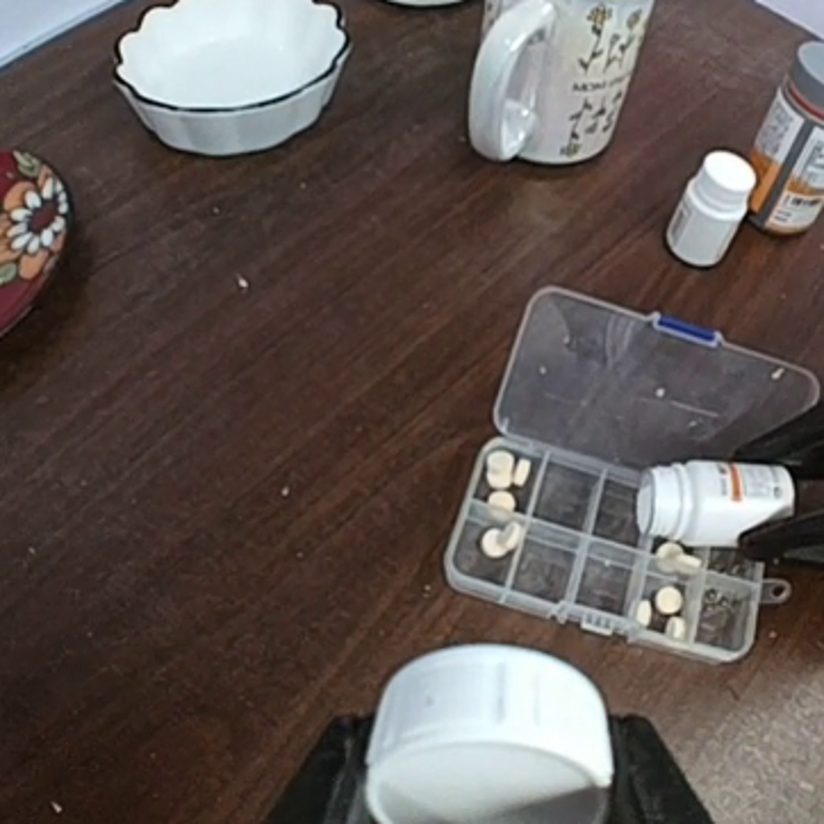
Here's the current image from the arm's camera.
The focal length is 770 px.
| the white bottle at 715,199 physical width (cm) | 3.3 |
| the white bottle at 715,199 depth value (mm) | 370 |
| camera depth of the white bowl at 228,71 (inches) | 17.2 |
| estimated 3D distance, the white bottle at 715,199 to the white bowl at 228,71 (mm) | 300 |
